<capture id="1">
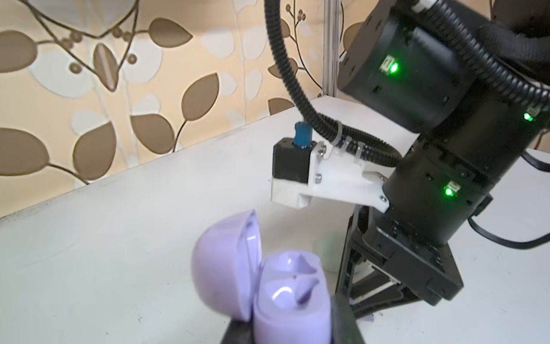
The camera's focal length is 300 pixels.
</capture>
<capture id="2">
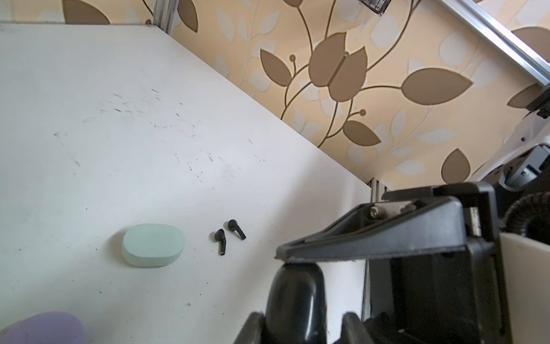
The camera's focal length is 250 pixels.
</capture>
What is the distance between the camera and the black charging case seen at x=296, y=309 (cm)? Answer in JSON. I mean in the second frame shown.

{"value_cm": 8.1}

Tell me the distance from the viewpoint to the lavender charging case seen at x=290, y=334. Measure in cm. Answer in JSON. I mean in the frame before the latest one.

{"value_cm": 7.3}

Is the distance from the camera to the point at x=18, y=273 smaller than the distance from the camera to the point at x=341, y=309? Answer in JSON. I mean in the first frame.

{"value": false}

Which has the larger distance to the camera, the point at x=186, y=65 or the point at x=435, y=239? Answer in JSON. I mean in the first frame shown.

{"value": "point at x=186, y=65"}

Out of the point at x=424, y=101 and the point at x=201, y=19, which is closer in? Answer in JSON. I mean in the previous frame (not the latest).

{"value": "point at x=424, y=101"}

